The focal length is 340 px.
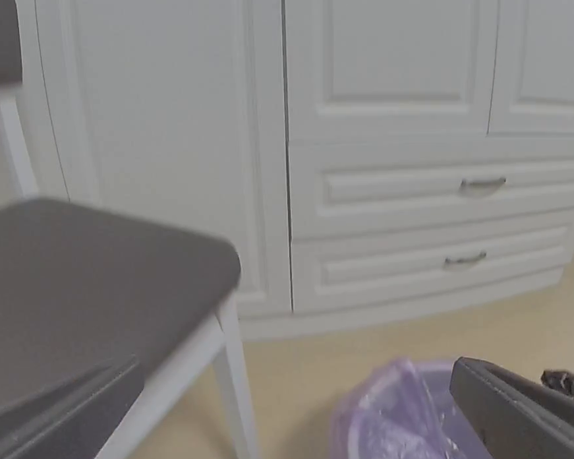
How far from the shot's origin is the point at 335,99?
53.2cm

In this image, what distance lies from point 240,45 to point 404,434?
55.4 cm

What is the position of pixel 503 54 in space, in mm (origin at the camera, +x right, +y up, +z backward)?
(407, 321, -521)

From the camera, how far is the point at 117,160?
1.752ft

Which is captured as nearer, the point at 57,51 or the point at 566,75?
the point at 57,51

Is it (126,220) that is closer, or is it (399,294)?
(126,220)

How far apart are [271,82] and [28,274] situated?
0.424m

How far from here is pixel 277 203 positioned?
606 millimetres

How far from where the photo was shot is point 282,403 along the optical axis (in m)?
0.621

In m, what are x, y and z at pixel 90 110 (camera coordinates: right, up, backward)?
(-0.321, 0.188, -0.489)

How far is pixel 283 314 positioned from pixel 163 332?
0.548 metres

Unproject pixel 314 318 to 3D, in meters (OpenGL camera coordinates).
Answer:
(0.061, -0.198, -0.753)

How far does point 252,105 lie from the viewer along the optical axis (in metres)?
0.521

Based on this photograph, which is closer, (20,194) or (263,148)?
(20,194)

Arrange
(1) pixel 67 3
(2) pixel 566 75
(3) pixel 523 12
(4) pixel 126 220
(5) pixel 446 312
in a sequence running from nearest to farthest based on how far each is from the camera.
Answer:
(4) pixel 126 220 → (1) pixel 67 3 → (3) pixel 523 12 → (2) pixel 566 75 → (5) pixel 446 312

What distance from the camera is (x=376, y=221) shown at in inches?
25.48

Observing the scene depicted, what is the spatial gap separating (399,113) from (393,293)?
1.298 feet

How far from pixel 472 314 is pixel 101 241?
834mm

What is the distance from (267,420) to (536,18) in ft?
3.008

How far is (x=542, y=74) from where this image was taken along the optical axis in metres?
0.546

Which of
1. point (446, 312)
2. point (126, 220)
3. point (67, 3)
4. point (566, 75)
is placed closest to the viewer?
point (126, 220)

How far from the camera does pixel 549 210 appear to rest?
0.694 meters

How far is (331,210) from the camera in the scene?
24.57 inches
